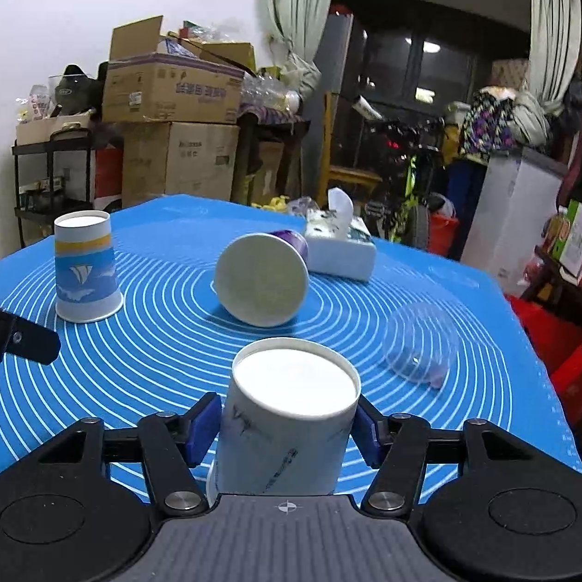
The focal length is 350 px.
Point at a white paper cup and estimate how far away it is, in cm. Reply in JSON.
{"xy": [284, 426], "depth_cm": 10.5}
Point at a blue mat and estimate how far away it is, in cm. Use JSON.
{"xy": [150, 366], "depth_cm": 23.7}
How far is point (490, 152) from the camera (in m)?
1.55
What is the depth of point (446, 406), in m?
0.25
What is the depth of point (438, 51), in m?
2.17
